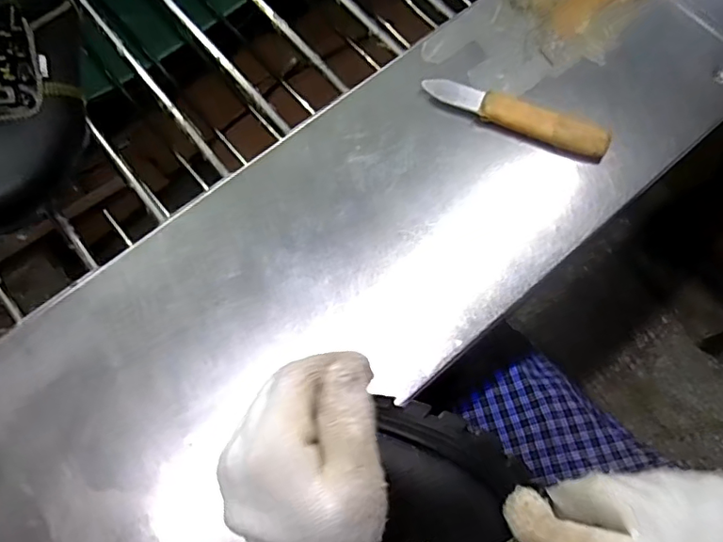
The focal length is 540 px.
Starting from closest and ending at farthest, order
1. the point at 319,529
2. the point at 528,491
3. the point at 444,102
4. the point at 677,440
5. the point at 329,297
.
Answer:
the point at 319,529
the point at 528,491
the point at 329,297
the point at 444,102
the point at 677,440

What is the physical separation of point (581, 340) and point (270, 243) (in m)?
0.899

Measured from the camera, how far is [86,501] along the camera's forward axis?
364 mm

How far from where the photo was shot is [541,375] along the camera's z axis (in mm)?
538

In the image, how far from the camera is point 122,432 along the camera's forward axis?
381 millimetres

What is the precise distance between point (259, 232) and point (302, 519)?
0.796 feet

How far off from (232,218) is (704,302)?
43.47 inches

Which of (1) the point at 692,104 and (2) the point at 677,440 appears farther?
(2) the point at 677,440

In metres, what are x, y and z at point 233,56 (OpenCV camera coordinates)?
(-0.220, -0.368, 0.952)

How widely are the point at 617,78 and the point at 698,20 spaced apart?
11.4 centimetres

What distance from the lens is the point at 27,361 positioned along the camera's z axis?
0.402 metres

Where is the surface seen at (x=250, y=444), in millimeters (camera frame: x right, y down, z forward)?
(-55, 87, 264)

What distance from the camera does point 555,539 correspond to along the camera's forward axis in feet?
0.905

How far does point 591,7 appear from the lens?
51.6 cm

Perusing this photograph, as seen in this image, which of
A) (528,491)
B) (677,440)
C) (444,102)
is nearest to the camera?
(528,491)

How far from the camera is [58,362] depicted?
40.1 centimetres

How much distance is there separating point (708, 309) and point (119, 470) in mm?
1204

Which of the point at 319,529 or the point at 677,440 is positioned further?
the point at 677,440

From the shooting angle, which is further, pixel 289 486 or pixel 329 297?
pixel 329 297

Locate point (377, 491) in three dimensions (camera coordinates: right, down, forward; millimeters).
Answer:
(8, 110, 261)

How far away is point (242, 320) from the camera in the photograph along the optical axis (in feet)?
1.355

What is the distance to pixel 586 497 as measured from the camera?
0.293m

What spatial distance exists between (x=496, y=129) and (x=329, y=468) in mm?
330
